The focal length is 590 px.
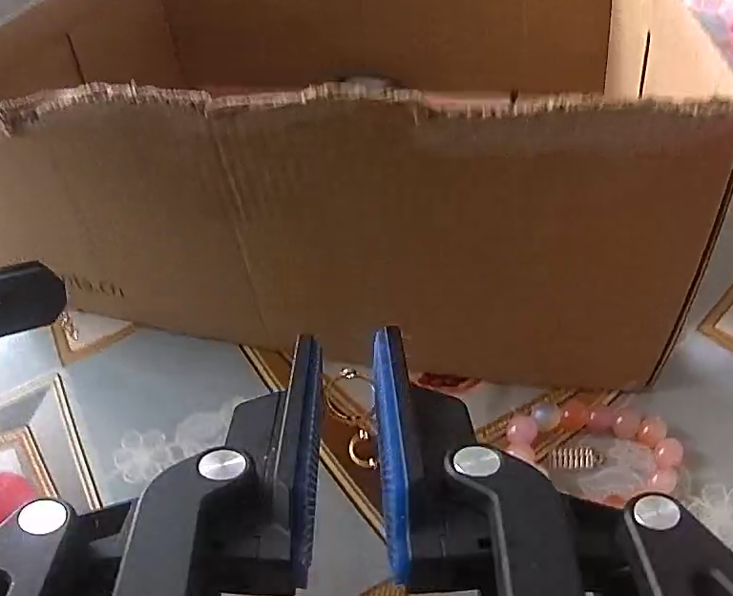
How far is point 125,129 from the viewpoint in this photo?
15.5 centimetres

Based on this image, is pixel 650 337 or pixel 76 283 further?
pixel 76 283

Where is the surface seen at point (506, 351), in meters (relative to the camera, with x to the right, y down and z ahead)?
(0.046, 0.018, 0.191)

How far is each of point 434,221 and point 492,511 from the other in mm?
97

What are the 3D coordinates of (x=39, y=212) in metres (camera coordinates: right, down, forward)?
(-0.125, -0.029, 0.199)

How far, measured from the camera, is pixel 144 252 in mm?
199

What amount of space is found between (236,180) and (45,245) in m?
0.110

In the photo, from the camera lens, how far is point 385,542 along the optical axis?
6.65 inches

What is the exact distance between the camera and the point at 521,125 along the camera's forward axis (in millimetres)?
128

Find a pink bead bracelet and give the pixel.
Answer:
(608, 438)

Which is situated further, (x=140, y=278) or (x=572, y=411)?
(x=140, y=278)

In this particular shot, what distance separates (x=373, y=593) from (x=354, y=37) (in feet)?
1.002

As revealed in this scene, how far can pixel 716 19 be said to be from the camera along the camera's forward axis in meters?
0.419

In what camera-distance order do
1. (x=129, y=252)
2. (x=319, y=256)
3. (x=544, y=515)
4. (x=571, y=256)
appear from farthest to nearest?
(x=129, y=252)
(x=319, y=256)
(x=571, y=256)
(x=544, y=515)

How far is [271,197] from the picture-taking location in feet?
0.535

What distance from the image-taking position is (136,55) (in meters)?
0.333

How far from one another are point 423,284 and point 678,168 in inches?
3.19

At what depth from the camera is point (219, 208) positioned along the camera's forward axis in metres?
0.172
